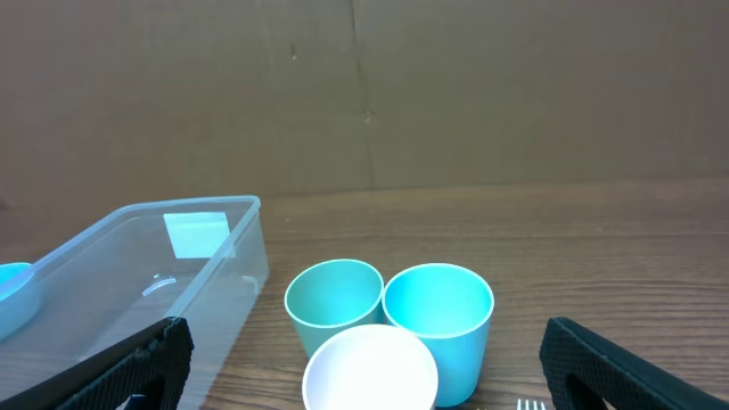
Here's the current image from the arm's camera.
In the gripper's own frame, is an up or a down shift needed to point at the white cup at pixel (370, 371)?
Down

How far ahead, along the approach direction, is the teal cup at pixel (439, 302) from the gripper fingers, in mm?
165 mm

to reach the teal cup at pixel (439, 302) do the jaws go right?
Yes

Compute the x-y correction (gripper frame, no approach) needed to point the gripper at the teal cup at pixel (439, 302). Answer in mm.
61 mm to the right, 124 mm down

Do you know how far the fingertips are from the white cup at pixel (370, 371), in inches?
5.7 in

